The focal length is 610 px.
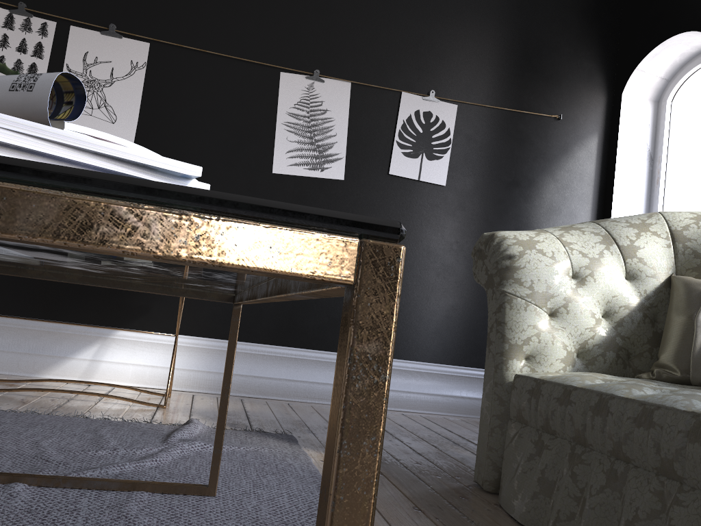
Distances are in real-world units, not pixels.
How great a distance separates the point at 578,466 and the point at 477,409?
2.47 meters

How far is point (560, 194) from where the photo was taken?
4.30 m

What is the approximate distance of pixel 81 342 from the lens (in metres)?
3.52

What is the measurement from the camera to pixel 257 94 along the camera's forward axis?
3.85m

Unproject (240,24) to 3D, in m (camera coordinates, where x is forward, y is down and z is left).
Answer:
(3.85, -1.59, 0.70)

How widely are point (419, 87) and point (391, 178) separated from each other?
66cm

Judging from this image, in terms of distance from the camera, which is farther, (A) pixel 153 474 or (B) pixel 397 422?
(B) pixel 397 422

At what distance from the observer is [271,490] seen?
69.8 inches

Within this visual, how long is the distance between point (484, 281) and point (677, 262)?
72cm

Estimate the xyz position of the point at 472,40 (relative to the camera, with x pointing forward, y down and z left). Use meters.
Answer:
(4.21, -1.63, -0.85)

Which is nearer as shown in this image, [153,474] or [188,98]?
[153,474]

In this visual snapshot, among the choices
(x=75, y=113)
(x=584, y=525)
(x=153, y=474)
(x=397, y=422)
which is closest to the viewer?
(x=75, y=113)

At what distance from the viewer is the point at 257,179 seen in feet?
12.5

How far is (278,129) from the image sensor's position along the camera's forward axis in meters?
3.86

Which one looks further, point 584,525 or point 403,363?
point 403,363

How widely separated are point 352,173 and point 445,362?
4.57 feet

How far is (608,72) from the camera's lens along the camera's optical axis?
14.6 ft

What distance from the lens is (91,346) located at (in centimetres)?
353

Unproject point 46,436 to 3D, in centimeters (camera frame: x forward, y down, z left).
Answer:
(208, 55, 104)

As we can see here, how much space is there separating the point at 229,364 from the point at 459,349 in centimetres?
264

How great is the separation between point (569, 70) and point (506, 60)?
0.50 meters

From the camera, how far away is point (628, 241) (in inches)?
90.0

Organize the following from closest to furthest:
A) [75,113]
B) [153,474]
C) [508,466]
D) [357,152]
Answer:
[75,113], [153,474], [508,466], [357,152]
